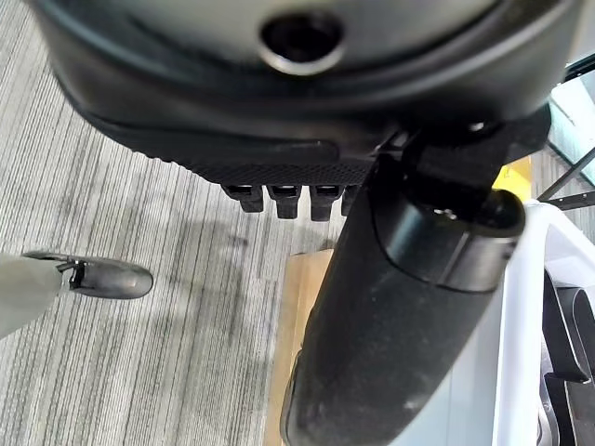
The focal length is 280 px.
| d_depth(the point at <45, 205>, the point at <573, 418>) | 5.2 in. |
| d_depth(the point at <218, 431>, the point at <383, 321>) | 18.8 in. |
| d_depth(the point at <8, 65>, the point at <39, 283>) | 4.5 in. |
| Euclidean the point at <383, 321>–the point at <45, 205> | 23.8 in. |
